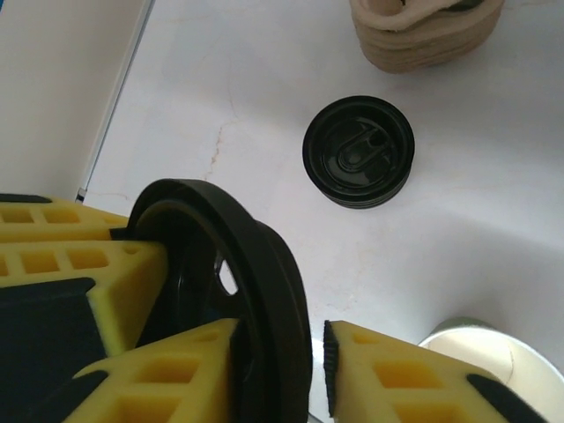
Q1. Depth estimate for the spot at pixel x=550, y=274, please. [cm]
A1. 26.6

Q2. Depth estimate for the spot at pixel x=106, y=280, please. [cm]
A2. 9.1

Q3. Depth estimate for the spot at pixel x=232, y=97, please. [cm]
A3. 41.3

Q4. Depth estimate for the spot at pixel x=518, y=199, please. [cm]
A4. 28.0

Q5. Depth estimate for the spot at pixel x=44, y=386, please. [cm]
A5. 8.5

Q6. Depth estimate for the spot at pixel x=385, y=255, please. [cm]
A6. 31.9

